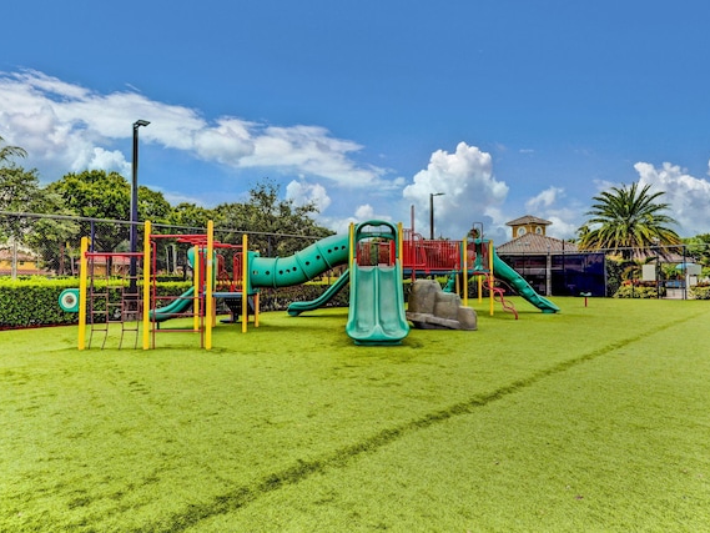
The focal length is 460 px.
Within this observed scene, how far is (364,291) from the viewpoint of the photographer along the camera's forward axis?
8.86m

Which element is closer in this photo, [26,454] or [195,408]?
[26,454]

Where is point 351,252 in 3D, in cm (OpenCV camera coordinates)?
(-8, -31, 1048)

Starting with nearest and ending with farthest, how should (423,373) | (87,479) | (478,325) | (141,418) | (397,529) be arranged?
1. (397,529)
2. (87,479)
3. (141,418)
4. (423,373)
5. (478,325)

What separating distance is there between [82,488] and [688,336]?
10.0m

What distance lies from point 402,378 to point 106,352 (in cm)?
466

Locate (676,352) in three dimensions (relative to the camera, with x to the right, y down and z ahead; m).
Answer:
(4.95, 1.33, 6.90)

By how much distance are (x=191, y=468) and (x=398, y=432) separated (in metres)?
1.46

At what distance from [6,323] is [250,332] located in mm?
5298

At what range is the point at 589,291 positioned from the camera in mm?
23727

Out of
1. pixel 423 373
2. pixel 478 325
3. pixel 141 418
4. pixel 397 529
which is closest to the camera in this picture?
pixel 397 529

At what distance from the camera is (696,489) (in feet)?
8.21

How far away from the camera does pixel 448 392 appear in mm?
4595

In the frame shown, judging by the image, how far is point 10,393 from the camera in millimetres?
4624

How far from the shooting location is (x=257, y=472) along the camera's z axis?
9.08 feet

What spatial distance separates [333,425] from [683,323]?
10922 millimetres

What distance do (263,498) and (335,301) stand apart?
13.5m

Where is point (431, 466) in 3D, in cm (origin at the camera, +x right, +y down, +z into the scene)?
(48, 124, 284)

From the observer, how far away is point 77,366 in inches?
236

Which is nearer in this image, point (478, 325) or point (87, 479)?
point (87, 479)

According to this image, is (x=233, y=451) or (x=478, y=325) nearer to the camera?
(x=233, y=451)

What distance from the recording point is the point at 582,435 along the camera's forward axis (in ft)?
11.0

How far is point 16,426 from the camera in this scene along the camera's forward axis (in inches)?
144
